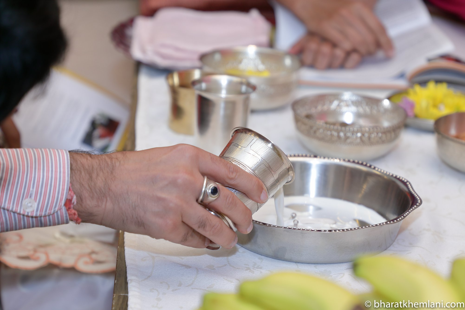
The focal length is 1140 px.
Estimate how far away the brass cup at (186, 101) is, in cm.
143.0
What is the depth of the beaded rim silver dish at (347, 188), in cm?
120.2
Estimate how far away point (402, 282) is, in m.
0.859
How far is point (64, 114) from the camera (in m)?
1.709
